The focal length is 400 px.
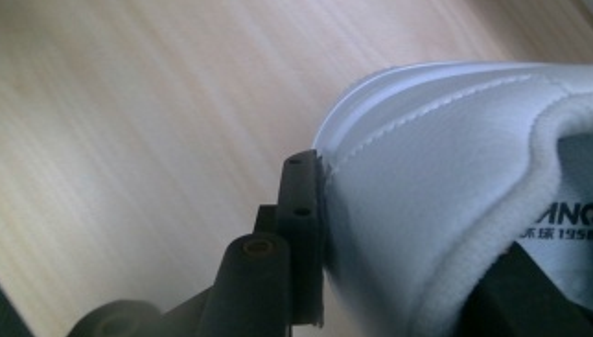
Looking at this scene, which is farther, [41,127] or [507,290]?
[41,127]

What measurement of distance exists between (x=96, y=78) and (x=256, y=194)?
10.3 centimetres

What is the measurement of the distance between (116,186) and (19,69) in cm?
8.2

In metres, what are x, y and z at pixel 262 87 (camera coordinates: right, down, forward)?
(-0.017, -0.041, 0.202)

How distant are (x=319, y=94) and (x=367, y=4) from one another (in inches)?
2.00

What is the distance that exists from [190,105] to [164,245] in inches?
2.85

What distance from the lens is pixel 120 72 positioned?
0.21 meters

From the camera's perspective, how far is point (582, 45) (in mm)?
186

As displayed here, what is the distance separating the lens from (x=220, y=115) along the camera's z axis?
0.20 metres

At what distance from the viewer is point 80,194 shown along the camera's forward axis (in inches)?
8.33

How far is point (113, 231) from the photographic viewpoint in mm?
210

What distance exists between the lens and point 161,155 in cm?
20.7

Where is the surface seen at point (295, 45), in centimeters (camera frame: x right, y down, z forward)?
(0.0, -6.2, 20.0)

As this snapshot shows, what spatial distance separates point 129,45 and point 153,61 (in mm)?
16

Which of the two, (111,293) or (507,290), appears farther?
(111,293)

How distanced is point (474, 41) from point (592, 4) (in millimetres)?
57

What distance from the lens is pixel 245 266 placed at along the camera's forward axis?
6.6cm

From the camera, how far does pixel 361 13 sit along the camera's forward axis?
0.644ft

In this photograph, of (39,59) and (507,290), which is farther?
(39,59)

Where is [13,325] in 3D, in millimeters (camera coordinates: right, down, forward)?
(-208, 116, 306)

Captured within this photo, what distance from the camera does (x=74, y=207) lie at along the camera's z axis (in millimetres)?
212
